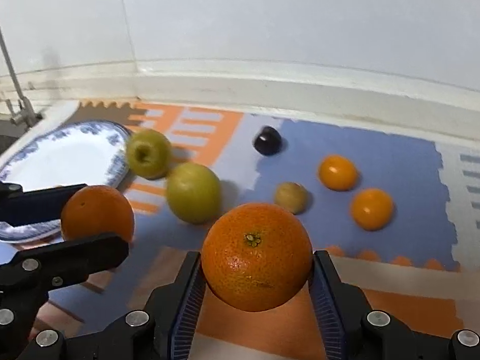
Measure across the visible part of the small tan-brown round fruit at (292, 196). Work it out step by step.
Actual size ≈ 2.9 cm
Endpoints: (276, 188), (307, 204)
Size in the image = √((307 - 276)² + (204 - 188)²) = 35 px
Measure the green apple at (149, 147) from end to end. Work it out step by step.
Actual size ≈ 4.8 cm
Endpoints: (142, 177), (154, 130)
Size in the image = √((154 - 142)² + (177 - 130)²) = 49 px
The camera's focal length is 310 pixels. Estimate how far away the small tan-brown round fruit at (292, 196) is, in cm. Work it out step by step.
Distance = focal length · actual size / size in the image = 310 · 2.9 / 35 = 25.7 cm
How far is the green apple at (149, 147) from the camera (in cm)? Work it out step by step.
Distance = focal length · actual size / size in the image = 310 · 4.8 / 49 = 30.4 cm
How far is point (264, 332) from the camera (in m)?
0.185
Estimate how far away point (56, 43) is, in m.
0.453
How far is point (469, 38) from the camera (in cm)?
27.9
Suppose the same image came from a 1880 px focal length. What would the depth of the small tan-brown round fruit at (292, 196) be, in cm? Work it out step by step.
Distance = focal length · actual size / size in the image = 1880 · 2.9 / 35 = 155.8 cm
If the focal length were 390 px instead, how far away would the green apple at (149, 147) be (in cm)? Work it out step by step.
Distance = focal length · actual size / size in the image = 390 · 4.8 / 49 = 38.2 cm
